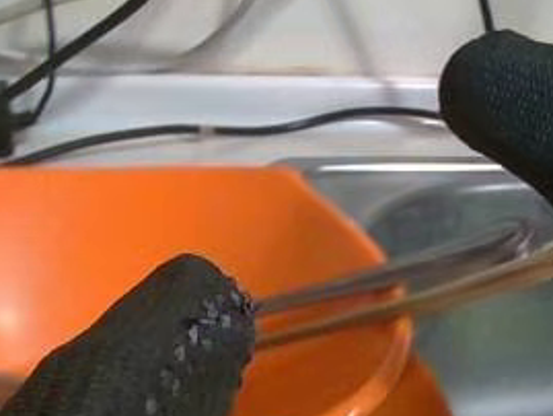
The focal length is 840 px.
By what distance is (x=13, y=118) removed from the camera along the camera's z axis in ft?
1.678

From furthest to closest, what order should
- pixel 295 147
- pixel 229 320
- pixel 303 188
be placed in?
pixel 295 147, pixel 303 188, pixel 229 320

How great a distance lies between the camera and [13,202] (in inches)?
12.20

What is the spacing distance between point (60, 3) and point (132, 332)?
0.478 meters

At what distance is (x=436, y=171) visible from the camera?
0.507 metres

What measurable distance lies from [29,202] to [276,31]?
11.54 inches

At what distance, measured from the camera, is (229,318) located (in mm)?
98

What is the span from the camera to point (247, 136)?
0.556 metres

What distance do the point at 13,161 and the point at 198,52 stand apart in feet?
0.460

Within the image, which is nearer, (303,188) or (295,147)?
(303,188)

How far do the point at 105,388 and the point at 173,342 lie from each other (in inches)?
0.42

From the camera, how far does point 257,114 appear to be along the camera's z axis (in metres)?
0.564

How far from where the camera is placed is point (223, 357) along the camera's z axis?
0.094 meters

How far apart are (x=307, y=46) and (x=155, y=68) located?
0.330 feet

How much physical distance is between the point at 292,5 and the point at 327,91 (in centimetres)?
6.1

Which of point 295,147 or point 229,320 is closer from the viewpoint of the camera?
point 229,320

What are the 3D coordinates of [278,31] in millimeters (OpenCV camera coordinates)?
(3, -117, 566)

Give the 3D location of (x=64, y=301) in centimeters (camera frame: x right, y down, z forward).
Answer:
(-7.1, 3.3, 30.1)

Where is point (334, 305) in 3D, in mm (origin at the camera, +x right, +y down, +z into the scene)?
(17, 29, 242)

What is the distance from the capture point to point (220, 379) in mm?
94

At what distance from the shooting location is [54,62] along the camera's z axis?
48.9cm

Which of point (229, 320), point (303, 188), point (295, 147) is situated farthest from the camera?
point (295, 147)

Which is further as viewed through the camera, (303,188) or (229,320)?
(303,188)
